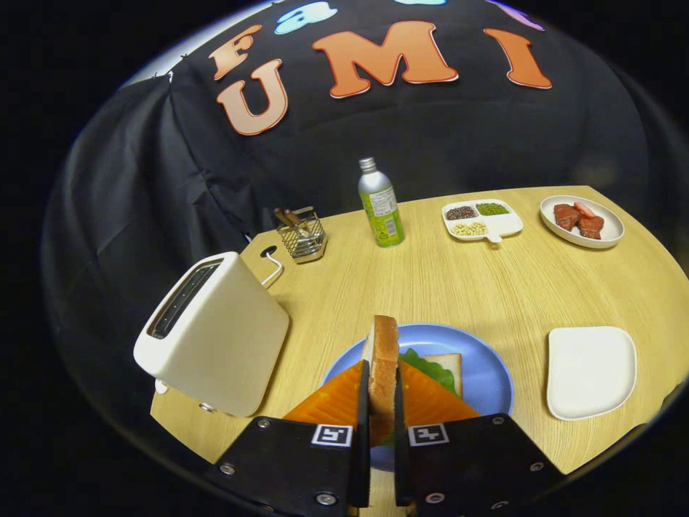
camera range to the point at (x=398, y=365) = 0.126 m
the point at (x=441, y=368) observed depth = 0.203 m
sensor-to-point at (x=451, y=138) distance = 0.530 m
point-to-point distance the point at (x=441, y=368)–the point at (x=344, y=354) = 0.109 m
